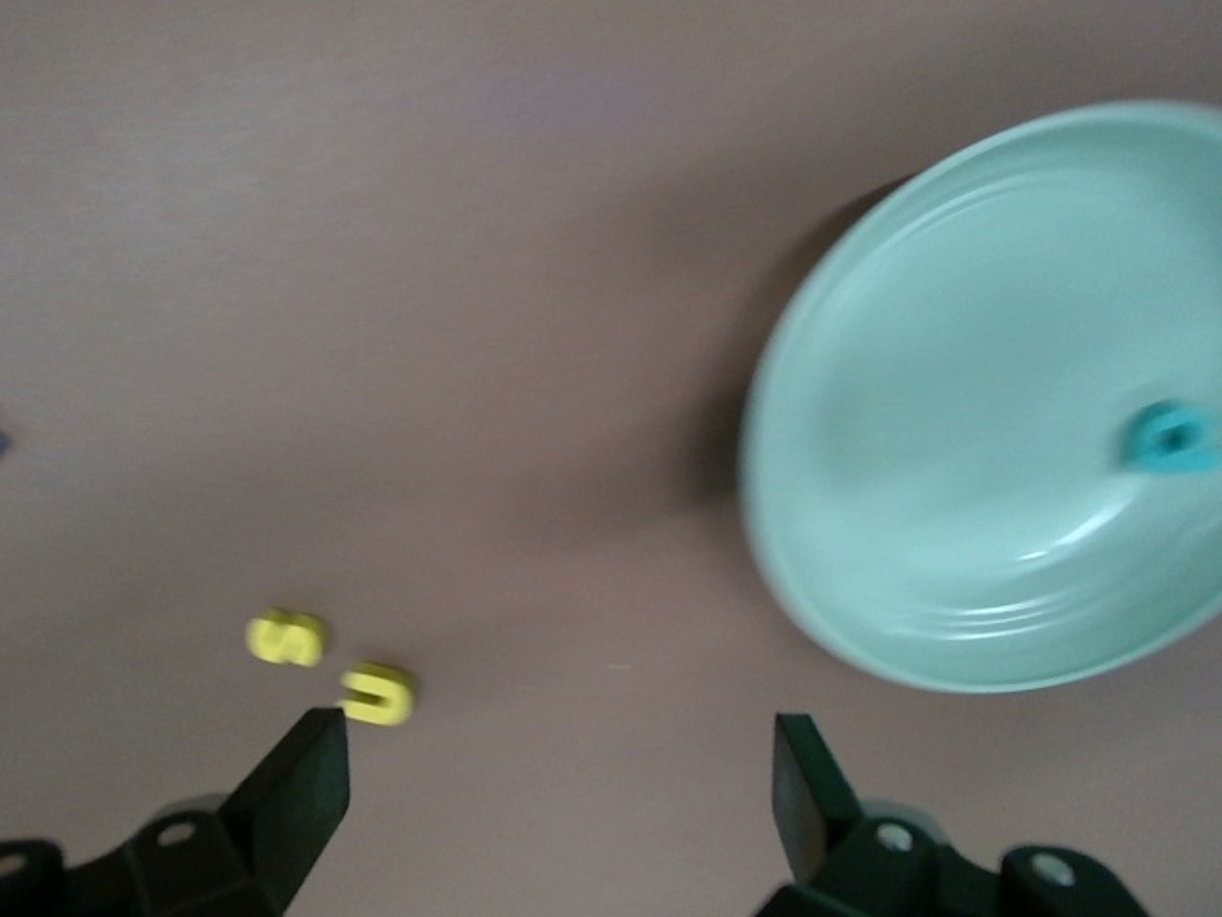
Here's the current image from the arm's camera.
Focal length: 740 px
If I add a logo on one half, which half makes it overlap the round mint-green plate located at [965, 526], right or left?
=> right
Is the horizontal gap from the round mint-green plate located at [965, 526] to the left edge bigger than half the image width?
=> yes
